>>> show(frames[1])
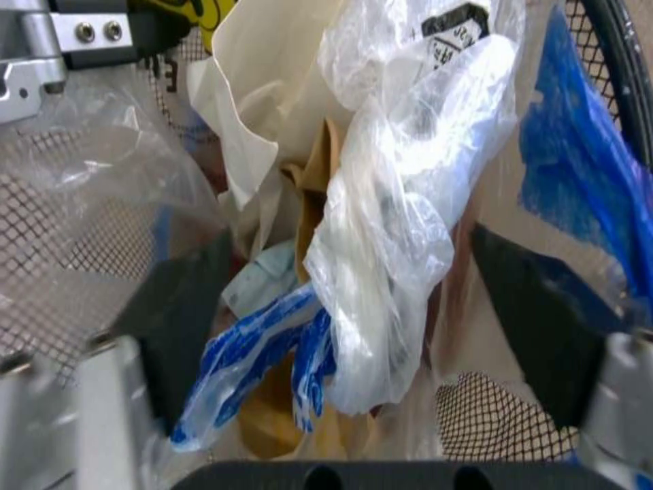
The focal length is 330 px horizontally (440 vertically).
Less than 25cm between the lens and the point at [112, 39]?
yes
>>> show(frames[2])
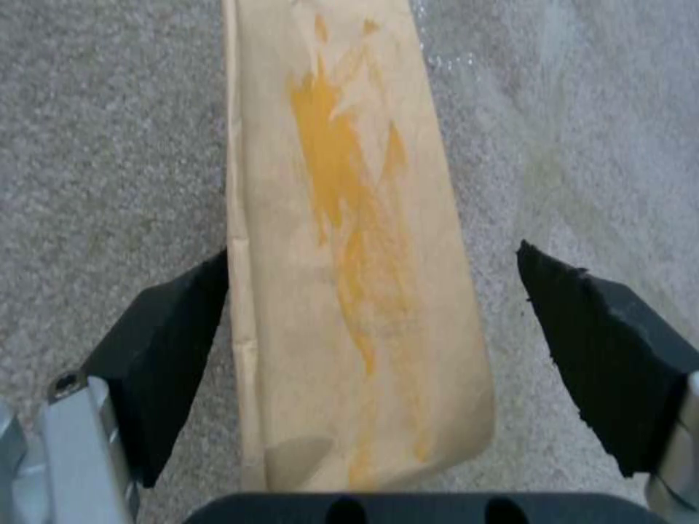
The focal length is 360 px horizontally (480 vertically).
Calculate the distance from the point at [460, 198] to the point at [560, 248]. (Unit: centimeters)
11.3
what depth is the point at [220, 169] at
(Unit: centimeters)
17.3
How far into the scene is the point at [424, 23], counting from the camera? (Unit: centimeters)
26.3
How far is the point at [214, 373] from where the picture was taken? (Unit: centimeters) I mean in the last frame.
15.5
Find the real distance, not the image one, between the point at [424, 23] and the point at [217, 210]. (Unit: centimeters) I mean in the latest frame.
18.9
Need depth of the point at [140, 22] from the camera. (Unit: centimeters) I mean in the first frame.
14.5
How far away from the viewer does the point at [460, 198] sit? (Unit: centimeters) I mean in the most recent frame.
25.1
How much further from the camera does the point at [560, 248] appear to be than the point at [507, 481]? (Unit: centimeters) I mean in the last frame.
7.3
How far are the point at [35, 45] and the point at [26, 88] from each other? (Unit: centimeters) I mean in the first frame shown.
1.3
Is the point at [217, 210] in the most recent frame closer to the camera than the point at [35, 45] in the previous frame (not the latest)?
no
